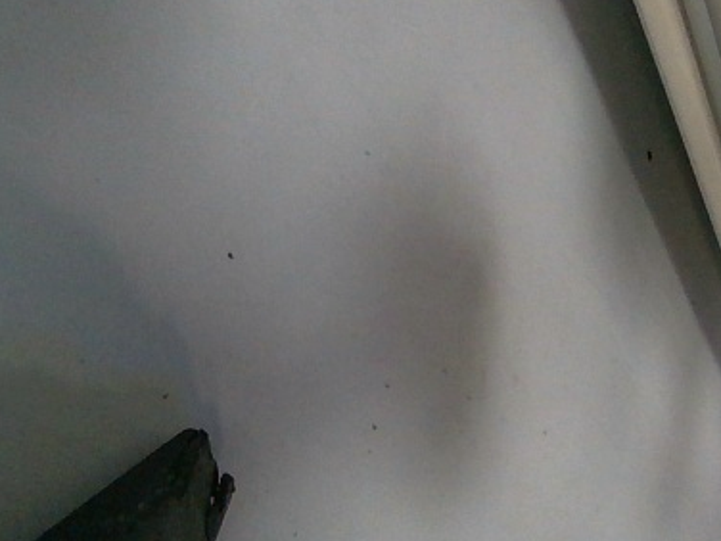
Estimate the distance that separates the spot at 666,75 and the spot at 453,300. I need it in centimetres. approx. 8.3 centimetres
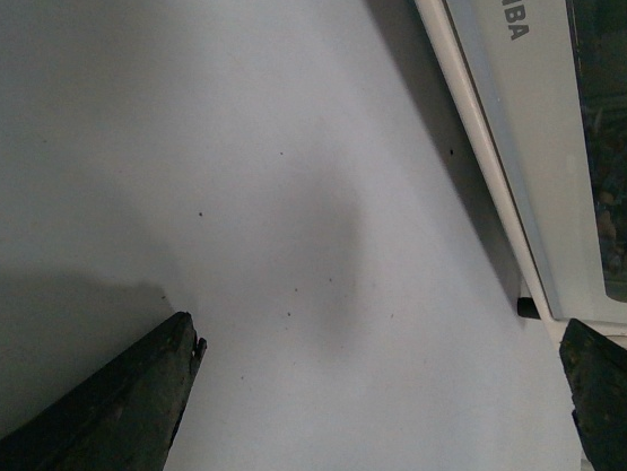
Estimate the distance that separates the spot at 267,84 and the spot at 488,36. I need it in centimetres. approx. 8.6 centimetres
